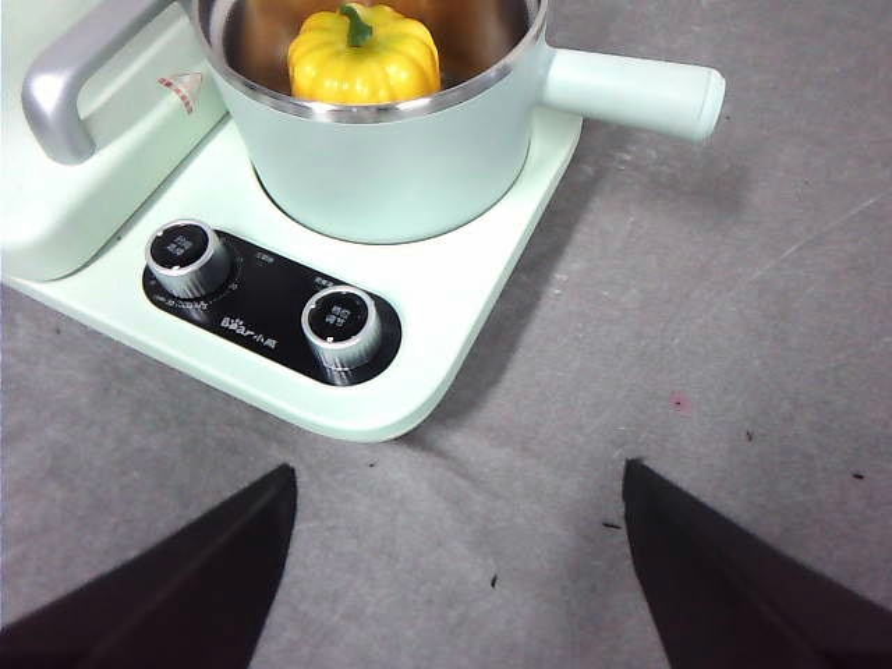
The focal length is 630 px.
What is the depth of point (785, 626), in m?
0.070
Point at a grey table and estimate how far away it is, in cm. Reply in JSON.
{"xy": [725, 350], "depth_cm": 34.8}
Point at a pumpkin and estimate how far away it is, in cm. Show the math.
Location: (365, 56)
Edge pixels: (288, 62), (435, 46)
Apparent span = sqrt((435 - 288)^2 + (62 - 46)^2) = 148 px
Physical span ≈ 7.5 cm
Depth = focal length * physical span / apparent span = 630 * 7.5 / 148 = 31.9 cm
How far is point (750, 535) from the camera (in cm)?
9.2
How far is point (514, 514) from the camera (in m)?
0.307
